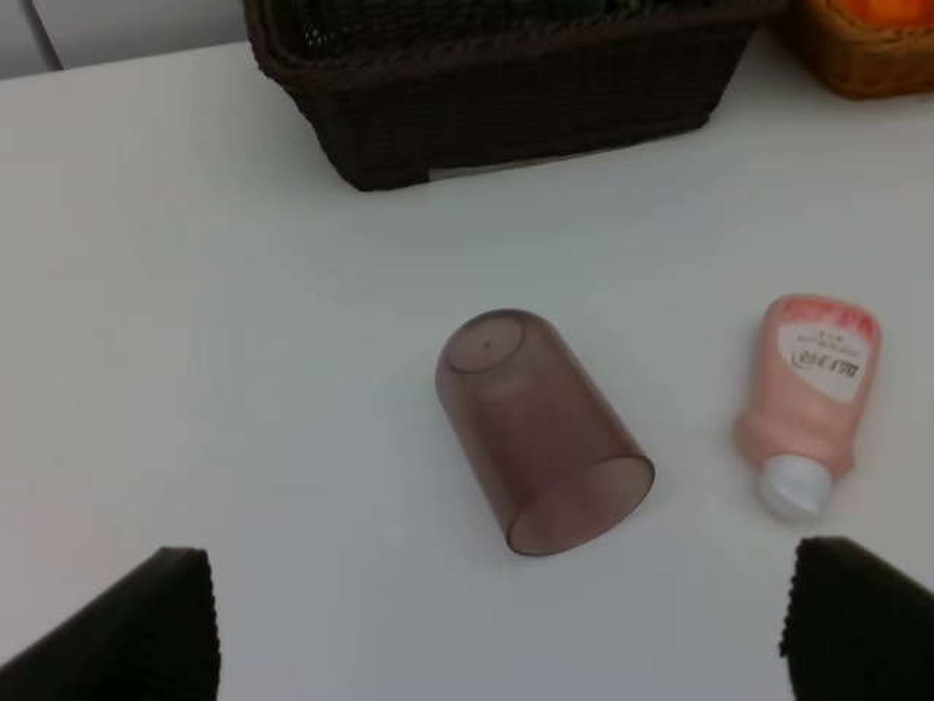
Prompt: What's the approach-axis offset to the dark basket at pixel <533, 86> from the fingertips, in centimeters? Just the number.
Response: 37

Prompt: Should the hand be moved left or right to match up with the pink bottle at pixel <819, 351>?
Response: right

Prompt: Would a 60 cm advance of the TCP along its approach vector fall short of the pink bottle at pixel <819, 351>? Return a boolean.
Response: false

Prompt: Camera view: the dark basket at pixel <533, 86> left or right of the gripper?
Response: right

